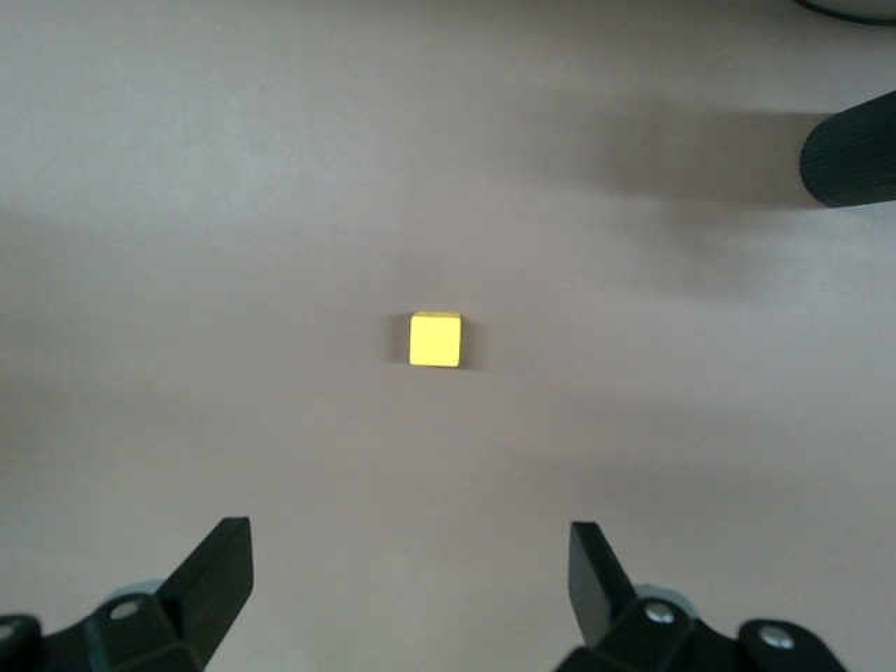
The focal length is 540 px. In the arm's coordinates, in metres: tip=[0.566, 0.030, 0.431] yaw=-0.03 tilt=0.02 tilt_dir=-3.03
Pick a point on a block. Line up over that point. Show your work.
Block: pixel (434, 340)
Going straight down, the gripper lands at: (446, 352)
Offset right in the picture ~ -0.011 m
Offset up in the picture ~ 0.011 m
Picture right, in the arm's axes = (cos(yaw), sin(yaw)) = (cos(-0.03), sin(-0.03)) = (1.000, -0.030)
Picture up, in the arm's axes = (-sin(yaw), cos(yaw)) = (0.030, 1.000)
Move = offset right * picture right + offset up * picture up = -0.011 * (1.000, -0.030) + 0.011 * (0.030, 1.000) = (-0.011, 0.011) m
Target = tip + move = (0.566, 0.030) + (-0.011, 0.011) = (0.555, 0.041) m
Length of the move = sqrt((-0.011)**2 + 0.011**2) = 0.016 m
Lined up to begin with (within 0.02 m)? 0.016 < 0.02, so yes
